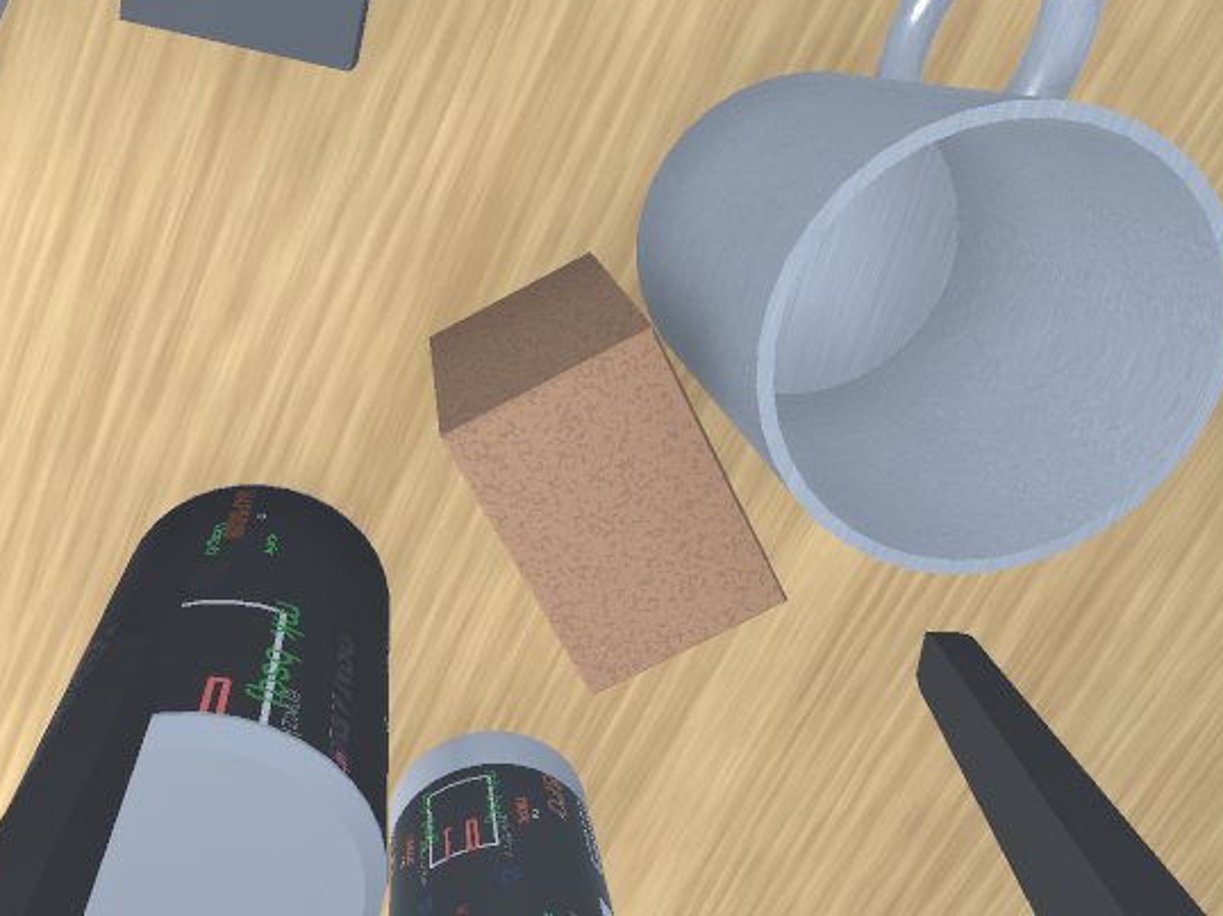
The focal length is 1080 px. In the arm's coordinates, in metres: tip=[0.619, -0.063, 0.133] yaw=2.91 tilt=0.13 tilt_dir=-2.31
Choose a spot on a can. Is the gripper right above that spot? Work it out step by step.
Can: pixel (253, 714)
Spot straight below the gripper: (457, 292)
Gap right in the picture ≈ -0.044 m
Gap up in the picture ≈ -0.054 m
Picture right, in the arm's axes = (cos(yaw), sin(yaw)) = (cos(2.91), sin(2.91)) = (-0.973, 0.230)
Picture up, in the arm's axes = (-sin(yaw), cos(yaw)) = (-0.230, -0.973)
Move = gap right * picture right + gap up * picture up = -0.044 * (-0.973, 0.230) + (-0.054) * (-0.230, -0.973) = (0.055, 0.042) m
Goal = tip + move = (0.619, -0.063) + (0.055, 0.042) = (0.674, -0.021) m
Length of the move = sqrt(0.055^2 + 0.042^2) = 0.069 m
Lined up (within 0.02 m)? 0.069 >= 0.02, so no
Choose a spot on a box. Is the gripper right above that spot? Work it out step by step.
Box: pixel (596, 473)
Spot straight below the gripper: (457, 292)
Gap right in the picture ≈ 0.024 m
Gap up in the picture ≈ -0.020 m
Picture right, in the arm's axes = (cos(yaw), sin(yaw)) = (cos(2.91), sin(2.91)) = (-0.973, 0.230)
Picture up, in the arm's axes = (-sin(yaw), cos(yaw)) = (-0.230, -0.973)
Move = gap right * picture right + gap up * picture up = 0.024 * (-0.973, 0.230) + (-0.020) * (-0.230, -0.973) = (-0.019, 0.025) m
Goal = tip + move = (0.619, -0.063) + (-0.019, 0.025) = (0.600, -0.038) m
Length of the move = sqrt((-0.019)^2 + 0.025^2) = 0.031 m
Lined up (within 0.02 m)? 0.031 >= 0.02, so no
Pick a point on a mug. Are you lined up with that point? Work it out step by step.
Mug: pixel (951, 280)
Spot straight below the gripper: (457, 292)
Gap right in the picture ≈ 0.130 m
Gap up in the picture ≈ 0.004 m
Picture right, in the arm's axes = (cos(yaw), sin(yaw)) = (cos(2.91), sin(2.91)) = (-0.973, 0.230)
Picture up, in the arm's axes = (-sin(yaw), cos(yaw)) = (-0.230, -0.973)
Move = gap right * picture right + gap up * picture up = 0.130 * (-0.973, 0.230) + 0.004 * (-0.230, -0.973) = (-0.127, 0.026) m
Goal = tip + move = (0.619, -0.063) + (-0.127, 0.026) = (0.492, -0.037) m
Length of the move = sqrt((-0.127)^2 + 0.026^2) = 0.130 m
Lined up (within 0.02 m)? 0.130 >= 0.02, so no
